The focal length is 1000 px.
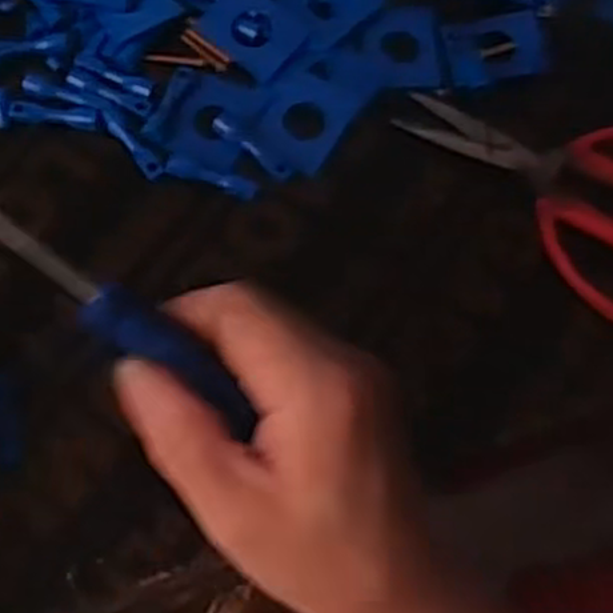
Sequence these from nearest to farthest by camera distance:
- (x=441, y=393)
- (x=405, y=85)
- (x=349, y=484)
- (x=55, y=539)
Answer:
1. (x=349, y=484)
2. (x=55, y=539)
3. (x=441, y=393)
4. (x=405, y=85)

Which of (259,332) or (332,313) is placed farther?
(332,313)

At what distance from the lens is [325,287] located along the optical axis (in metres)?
0.396

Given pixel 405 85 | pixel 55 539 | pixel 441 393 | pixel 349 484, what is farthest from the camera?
pixel 405 85

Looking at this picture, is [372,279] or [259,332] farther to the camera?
[372,279]

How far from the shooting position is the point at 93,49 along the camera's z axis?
421 millimetres

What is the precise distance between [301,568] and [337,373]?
5.9 centimetres

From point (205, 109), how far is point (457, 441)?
169 mm

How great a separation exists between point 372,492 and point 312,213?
149mm

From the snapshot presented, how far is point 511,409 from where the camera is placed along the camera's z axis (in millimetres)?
390

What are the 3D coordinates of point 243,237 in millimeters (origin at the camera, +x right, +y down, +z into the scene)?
(-25, -28, 400)

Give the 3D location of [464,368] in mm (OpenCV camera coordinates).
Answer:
(61, 24, 392)

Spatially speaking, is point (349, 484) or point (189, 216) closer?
point (349, 484)

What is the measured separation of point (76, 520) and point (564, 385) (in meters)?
0.192

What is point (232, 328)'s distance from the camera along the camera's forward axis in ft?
0.975

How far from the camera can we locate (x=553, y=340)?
395 mm

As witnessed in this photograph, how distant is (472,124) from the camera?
0.424 m

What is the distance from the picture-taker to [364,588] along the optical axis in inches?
11.58

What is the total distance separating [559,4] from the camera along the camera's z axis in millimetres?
450

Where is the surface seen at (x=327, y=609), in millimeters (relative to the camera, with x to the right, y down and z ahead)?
(6, 90, 296)

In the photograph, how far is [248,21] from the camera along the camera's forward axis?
0.430m

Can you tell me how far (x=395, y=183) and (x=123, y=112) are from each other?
11.7cm

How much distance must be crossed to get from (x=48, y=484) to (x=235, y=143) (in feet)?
0.514
